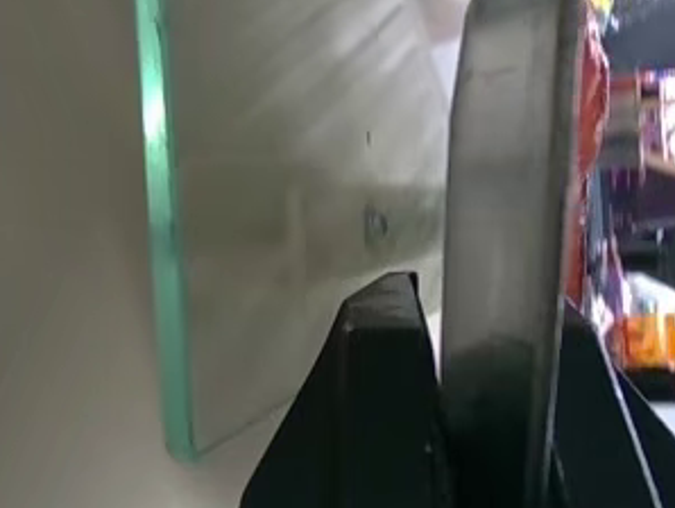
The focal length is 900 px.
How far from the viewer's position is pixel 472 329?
6.5 cm

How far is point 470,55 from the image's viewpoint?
67mm

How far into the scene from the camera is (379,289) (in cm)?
8.6

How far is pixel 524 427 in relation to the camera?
0.063m

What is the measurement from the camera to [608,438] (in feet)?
0.216

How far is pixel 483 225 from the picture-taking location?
6.4 cm

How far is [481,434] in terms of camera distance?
0.065 m

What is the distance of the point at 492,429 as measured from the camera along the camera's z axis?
0.064 metres

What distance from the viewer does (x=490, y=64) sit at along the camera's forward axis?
0.213 ft
